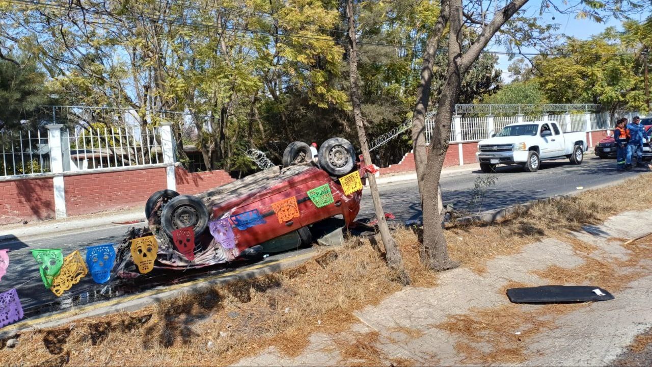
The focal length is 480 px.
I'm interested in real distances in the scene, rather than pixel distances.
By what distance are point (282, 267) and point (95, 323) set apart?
2216 millimetres

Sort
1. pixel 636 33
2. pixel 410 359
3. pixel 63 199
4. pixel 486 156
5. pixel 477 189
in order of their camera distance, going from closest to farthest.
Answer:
pixel 410 359
pixel 477 189
pixel 63 199
pixel 486 156
pixel 636 33

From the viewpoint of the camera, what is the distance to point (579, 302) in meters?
5.30

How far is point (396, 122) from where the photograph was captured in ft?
78.9

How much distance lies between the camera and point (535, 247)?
7.20 meters

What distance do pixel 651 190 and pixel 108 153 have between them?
1535 centimetres

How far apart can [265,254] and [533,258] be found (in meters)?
3.82

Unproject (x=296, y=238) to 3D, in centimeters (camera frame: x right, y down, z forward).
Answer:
(-44, 80, 702)

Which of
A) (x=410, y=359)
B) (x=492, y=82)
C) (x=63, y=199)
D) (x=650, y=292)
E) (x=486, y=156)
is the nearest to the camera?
(x=410, y=359)

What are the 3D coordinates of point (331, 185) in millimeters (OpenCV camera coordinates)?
(77, 33, 6871)

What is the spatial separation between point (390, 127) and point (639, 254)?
1832 centimetres

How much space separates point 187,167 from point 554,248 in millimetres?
15563

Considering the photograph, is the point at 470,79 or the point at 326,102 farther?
the point at 470,79

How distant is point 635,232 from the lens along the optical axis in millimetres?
8273

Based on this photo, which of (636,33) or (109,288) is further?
(636,33)

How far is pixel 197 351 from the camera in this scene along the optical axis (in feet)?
13.6

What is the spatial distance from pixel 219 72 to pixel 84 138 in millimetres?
4862

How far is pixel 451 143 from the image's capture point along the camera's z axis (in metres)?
25.0

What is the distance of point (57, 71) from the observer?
666 inches

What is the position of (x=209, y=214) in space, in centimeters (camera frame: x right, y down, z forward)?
(-150, 40, 615)

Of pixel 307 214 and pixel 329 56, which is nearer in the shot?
pixel 307 214

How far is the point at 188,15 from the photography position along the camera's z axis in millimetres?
18516

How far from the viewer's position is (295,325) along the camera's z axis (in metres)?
4.68
